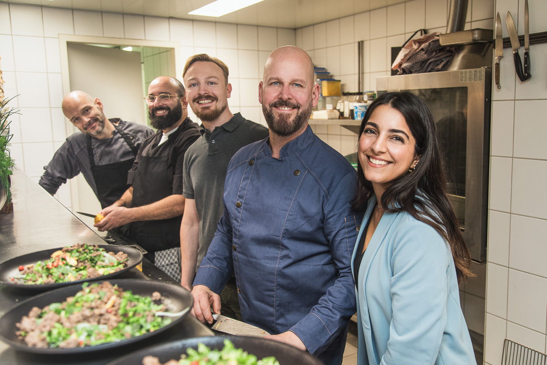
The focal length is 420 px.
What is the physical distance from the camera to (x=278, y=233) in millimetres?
1321

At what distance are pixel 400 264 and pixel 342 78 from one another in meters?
3.40

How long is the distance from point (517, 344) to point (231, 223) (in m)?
1.49

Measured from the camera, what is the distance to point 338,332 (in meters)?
1.24

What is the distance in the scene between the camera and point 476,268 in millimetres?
2252

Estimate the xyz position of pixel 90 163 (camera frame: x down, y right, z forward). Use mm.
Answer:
(-135, -1293, 2943)

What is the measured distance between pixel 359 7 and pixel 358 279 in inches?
122

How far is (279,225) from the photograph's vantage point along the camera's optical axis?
133 centimetres

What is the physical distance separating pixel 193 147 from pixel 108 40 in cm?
241

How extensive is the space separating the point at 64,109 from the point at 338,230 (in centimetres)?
235

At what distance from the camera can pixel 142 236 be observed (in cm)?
232

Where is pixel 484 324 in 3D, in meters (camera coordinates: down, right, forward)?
(0.72, 1.06, 2.10)

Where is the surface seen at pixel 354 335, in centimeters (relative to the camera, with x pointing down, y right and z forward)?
(111, 59, 301)

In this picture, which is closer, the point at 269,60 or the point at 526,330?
the point at 269,60

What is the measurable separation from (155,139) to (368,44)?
2.31 meters

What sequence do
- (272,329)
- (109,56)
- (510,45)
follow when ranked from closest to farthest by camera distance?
(272,329)
(510,45)
(109,56)

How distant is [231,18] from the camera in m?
4.20

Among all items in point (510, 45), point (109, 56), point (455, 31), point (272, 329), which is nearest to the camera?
point (272, 329)

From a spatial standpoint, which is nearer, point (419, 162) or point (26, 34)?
point (419, 162)

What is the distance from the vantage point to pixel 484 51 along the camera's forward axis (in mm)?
2152

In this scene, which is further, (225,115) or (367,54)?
(367,54)

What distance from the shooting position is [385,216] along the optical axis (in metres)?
1.12

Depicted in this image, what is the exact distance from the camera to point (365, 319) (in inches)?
44.6
